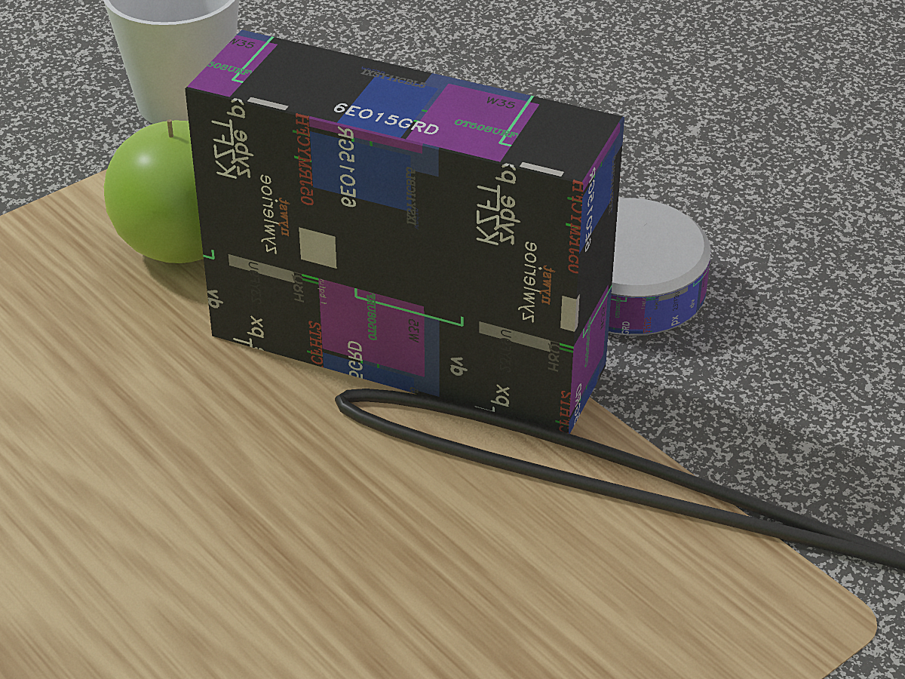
The estimated depth of the box at 406,225 from the camera is 875 mm.
The estimated depth of pixel 115,354 from the camera is 967 mm.
The estimated depth of pixel 759,660 from the camera is 813 mm.
The estimated depth of pixel 672,234 from the camera is 991 mm.
The estimated depth of pixel 367,562 from the camera is 856 mm.
The estimated depth of pixel 310,201 from the camera is 890 mm.
The camera sees pixel 148,160 at a depth of 981 mm.
